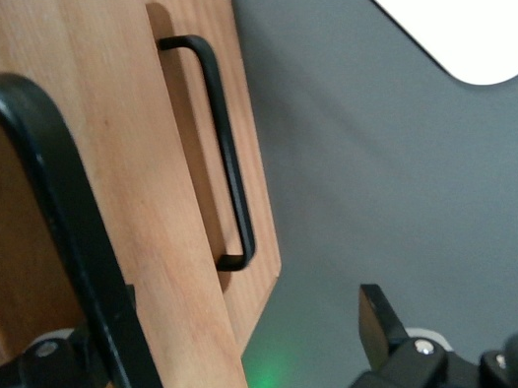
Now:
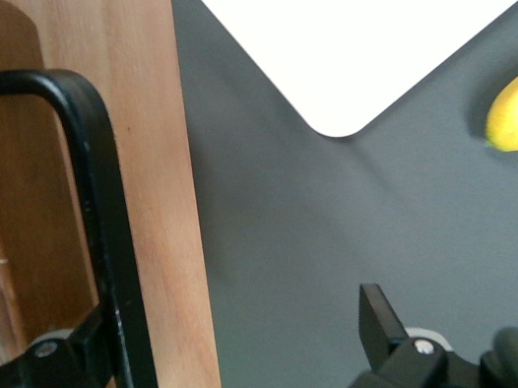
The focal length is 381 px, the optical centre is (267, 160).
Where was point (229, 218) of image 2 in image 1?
[343, 188]
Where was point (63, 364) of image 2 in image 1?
on the gripper
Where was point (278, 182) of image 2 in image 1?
[404, 144]
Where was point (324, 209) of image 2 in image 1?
[462, 169]
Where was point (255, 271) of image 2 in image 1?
[374, 243]
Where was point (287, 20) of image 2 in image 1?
out of view
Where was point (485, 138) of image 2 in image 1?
out of view
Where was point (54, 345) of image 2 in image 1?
on the gripper
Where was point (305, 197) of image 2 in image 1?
[439, 158]
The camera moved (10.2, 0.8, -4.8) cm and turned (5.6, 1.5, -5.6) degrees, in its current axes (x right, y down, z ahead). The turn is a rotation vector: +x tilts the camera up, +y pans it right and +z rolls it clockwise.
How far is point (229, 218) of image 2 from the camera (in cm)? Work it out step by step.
Match in image 1: (343, 188)
Lens distortion: small
With the camera's turn undone = (343, 188) rotated by (-5.6, -1.5, 5.6) degrees = (329, 232)
Parallax in x = 329 − 229 = 100 px
Pixels from centre = 329 − 267 = 62 px
Depth = (focal length × move right − pixels from centre × move ahead) ÷ parallax = (381 × 10.2 − 62 × (-4.8)) ÷ 100 = (3886.2 − (-297.6)) ÷ 100 = 4183.8 ÷ 100 = 41.8 cm
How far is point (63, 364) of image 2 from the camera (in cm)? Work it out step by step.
Match in image 1: it moves with the camera, so can't triangulate
Depth ≈ 8.8 cm
